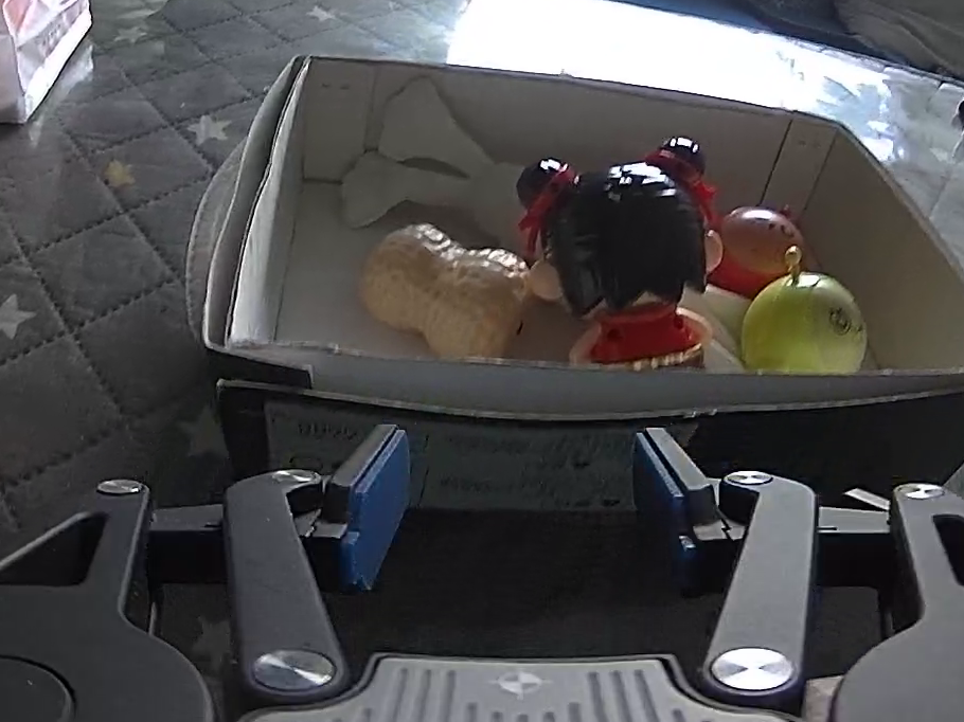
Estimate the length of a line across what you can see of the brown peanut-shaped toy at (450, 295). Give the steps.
Actual size ~ 6.0 cm
Edge pixels: (365, 267), (520, 319)
Size in pixels = sqrt((520 - 365)**2 + (319 - 267)**2) = 163 px
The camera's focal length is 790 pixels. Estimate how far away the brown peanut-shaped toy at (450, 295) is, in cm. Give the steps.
Distance from the camera = focal length * actual size / size in pixels = 790 * 6.0 / 163 = 29.1 cm
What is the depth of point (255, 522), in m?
0.09
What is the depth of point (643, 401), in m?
0.21
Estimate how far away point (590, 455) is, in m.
0.22
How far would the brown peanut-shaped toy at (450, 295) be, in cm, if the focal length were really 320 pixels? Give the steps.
Distance from the camera = focal length * actual size / size in pixels = 320 * 6.0 / 163 = 11.8 cm
